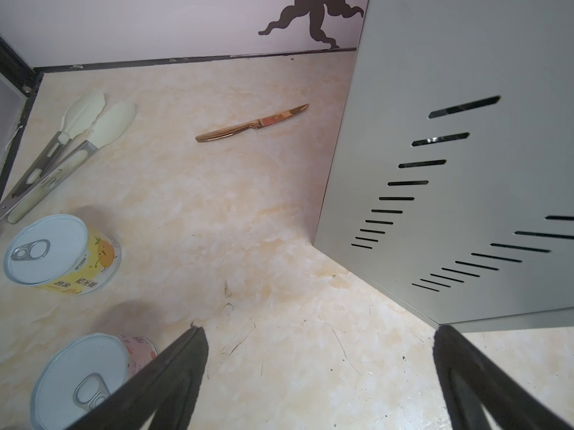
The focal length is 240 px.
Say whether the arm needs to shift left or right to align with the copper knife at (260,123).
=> left
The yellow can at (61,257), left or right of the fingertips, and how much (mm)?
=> left: 271 millimeters
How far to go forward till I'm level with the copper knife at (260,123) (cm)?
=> approximately 39.7 centimeters
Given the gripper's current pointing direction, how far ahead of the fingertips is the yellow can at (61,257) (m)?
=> approximately 0.148 meters
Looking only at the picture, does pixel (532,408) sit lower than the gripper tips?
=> yes
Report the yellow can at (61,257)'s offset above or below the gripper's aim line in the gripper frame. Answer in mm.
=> down: 75 millimeters
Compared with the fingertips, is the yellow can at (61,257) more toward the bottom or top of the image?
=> top
